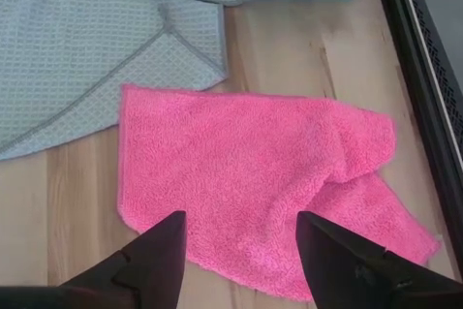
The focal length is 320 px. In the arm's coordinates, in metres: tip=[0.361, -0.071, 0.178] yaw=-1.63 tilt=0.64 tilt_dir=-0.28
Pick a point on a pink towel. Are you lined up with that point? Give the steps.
Pink towel: at (260, 186)
Going straight down, the gripper lands at: (191, 241)
Offset right in the picture ≈ 0.066 m
Offset up in the picture ≈ 0.053 m
Picture right, in the arm's axes = (cos(yaw), sin(yaw)) = (cos(-1.63), sin(-1.63)) = (-0.059, -0.998)
Picture up, in the arm's axes = (-sin(yaw), cos(yaw)) = (0.998, -0.059)
Move = offset right × picture right + offset up × picture up = 0.066 × (-0.059, -0.998) + 0.053 × (0.998, -0.059) = (0.049, -0.069) m
Goal = tip + move = (0.361, -0.071) + (0.049, -0.069) = (0.410, -0.140) m
Length of the move = √(0.049² + (-0.069)²) = 0.085 m
Lined up (within 0.02 m)? 0.085 ≥ 0.02, so no
